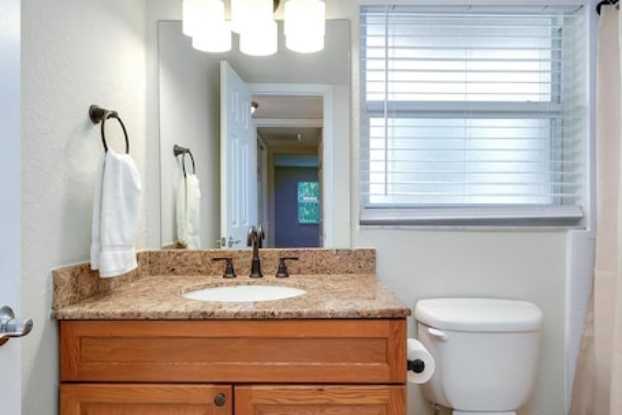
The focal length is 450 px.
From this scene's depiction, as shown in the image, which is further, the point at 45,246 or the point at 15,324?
the point at 45,246

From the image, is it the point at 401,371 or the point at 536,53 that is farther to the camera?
the point at 536,53

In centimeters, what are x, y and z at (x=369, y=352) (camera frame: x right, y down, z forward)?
(15, 38, 114)

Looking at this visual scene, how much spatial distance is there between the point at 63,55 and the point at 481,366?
1590 millimetres

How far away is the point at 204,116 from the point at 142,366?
3.27 ft

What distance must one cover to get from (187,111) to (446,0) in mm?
1101

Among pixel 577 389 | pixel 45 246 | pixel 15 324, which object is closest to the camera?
pixel 15 324

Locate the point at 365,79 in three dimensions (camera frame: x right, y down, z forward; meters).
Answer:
(0.22, -0.51, 1.80)

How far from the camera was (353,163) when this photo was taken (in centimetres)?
178

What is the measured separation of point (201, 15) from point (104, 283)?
1011 mm

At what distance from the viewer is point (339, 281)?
160 cm

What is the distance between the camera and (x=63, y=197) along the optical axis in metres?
1.19

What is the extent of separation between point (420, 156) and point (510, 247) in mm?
510

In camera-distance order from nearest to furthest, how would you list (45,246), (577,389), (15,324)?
1. (15,324)
2. (45,246)
3. (577,389)

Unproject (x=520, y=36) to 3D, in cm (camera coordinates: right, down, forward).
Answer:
(84, -68, 181)

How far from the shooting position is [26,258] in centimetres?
104

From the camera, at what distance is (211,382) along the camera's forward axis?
1.14 m

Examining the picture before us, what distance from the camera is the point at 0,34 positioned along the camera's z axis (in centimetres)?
74

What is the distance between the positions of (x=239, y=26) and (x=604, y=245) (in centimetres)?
156

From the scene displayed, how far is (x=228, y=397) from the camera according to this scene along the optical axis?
1125 millimetres

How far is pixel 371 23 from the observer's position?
180 centimetres

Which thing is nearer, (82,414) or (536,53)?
(82,414)

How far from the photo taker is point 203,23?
1.68 meters
